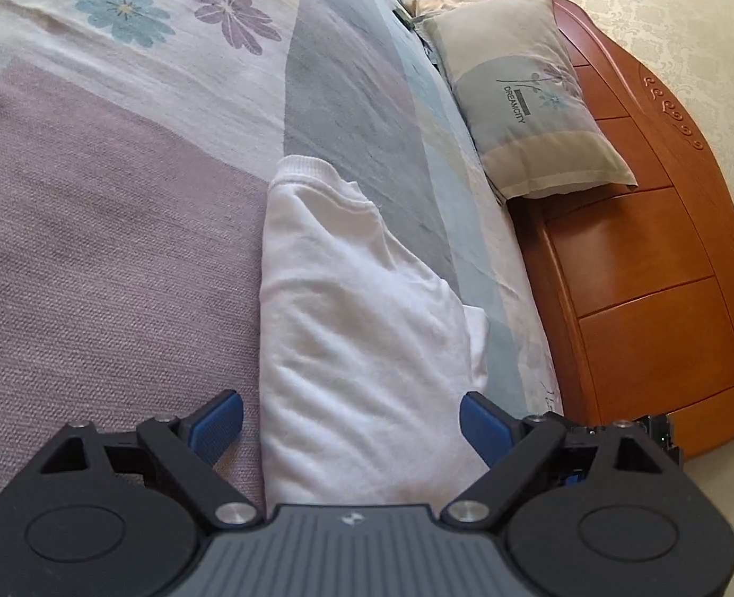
Q1. Depth of the spot at (103, 171) from the viewer? Roughly is fine.
A1. The camera is 5 inches from the spot at (103, 171).

Q2. Tell me the distance from the camera to the spot at (124, 146). Roughly is fine.
A2. It's roughly 5 inches from the lens.

Q3. What's the range from the camera to the spot at (602, 259)? Roughly is fine.
A3. It's about 31 inches away.

Q4. Is the camera more than 10 inches away from the spot at (226, 232)? Write 1 for yes and 0 for no.
A4. 0

Q5. Say the depth of the spot at (579, 22). Roughly is fine.
A5. Approximately 42 inches.

Q6. Estimate the extra distance from the camera to the spot at (437, 68) compared with the spot at (618, 162). Roughly is fine.
A6. Looks like 9 inches.

